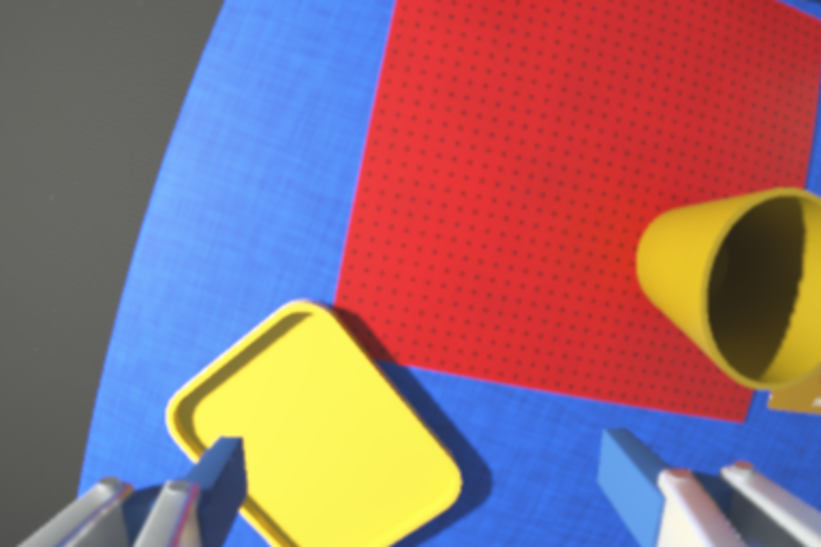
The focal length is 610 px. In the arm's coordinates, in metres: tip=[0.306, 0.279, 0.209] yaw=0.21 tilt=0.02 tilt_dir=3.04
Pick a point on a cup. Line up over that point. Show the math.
Cup: pixel (755, 283)
Spot straight below the gripper: (414, 308)
Gap right in the picture ≈ 0.183 m
Gap up in the picture ≈ 0.016 m
Picture right, in the arm's axes = (cos(yaw), sin(yaw)) = (cos(0.21), sin(0.21)) = (0.978, 0.208)
Picture up, in the arm's axes = (-sin(yaw), cos(yaw)) = (-0.208, 0.978)
Move = gap right × picture right + gap up × picture up = 0.183 × (0.978, 0.208) + 0.016 × (-0.208, 0.978) = (0.176, 0.054) m
Target = tip + move = (0.306, 0.279) + (0.176, 0.054) = (0.482, 0.333) m
Length of the move = √(0.176² + 0.054²) = 0.184 m
Lined up already (within 0.02 m)? 0.184 ≥ 0.02, so no
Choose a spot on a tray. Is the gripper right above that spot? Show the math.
Tray: pixel (317, 441)
Spot straight below the gripper: (414, 308)
Gap right in the picture ≈ -0.055 m
Gap up in the picture ≈ -0.076 m
Picture right, in the arm's axes = (cos(yaw), sin(yaw)) = (cos(0.21), sin(0.21)) = (0.978, 0.208)
Picture up, in the arm's axes = (-sin(yaw), cos(yaw)) = (-0.208, 0.978)
Move = gap right × picture right + gap up × picture up = -0.055 × (0.978, 0.208) + (-0.076) × (-0.208, 0.978) = (-0.038, -0.086) m
Target = tip + move = (0.306, 0.279) + (-0.038, -0.086) = (0.268, 0.193) m
Length of the move = √((-0.038)² + (-0.086)²) = 0.094 m
Lined up (within 0.02 m)? 0.094 ≥ 0.02, so no
